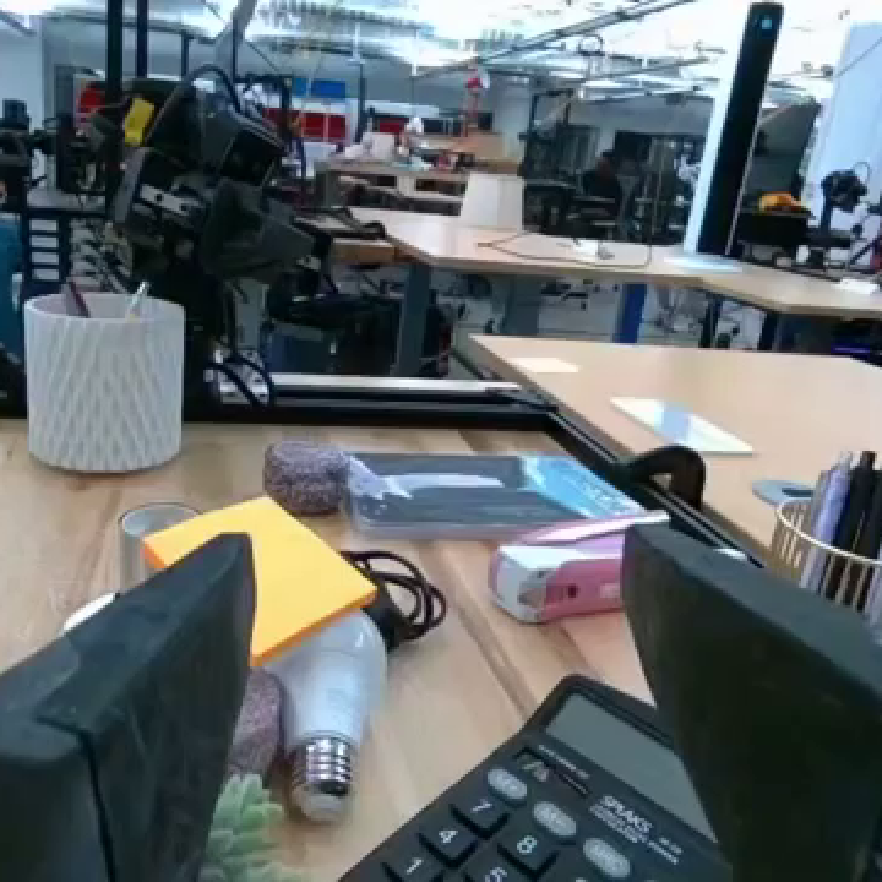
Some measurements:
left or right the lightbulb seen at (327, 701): Left
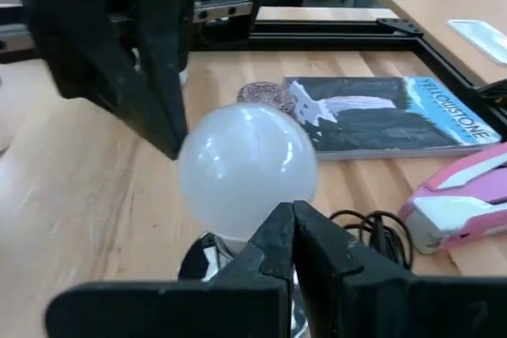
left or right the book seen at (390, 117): Right
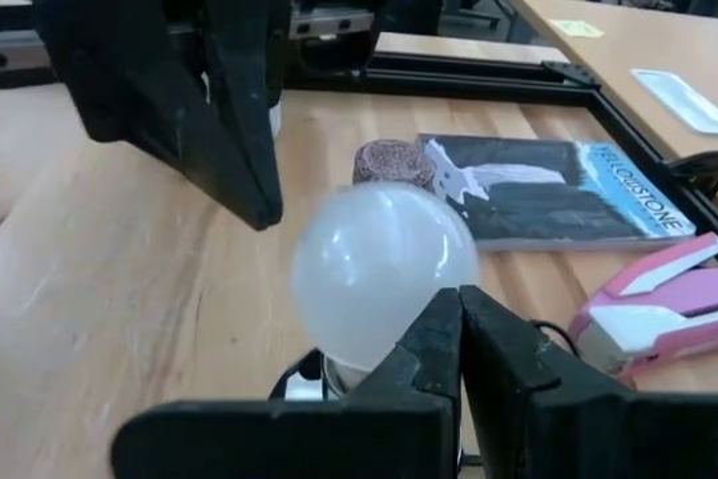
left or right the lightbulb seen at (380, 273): Left
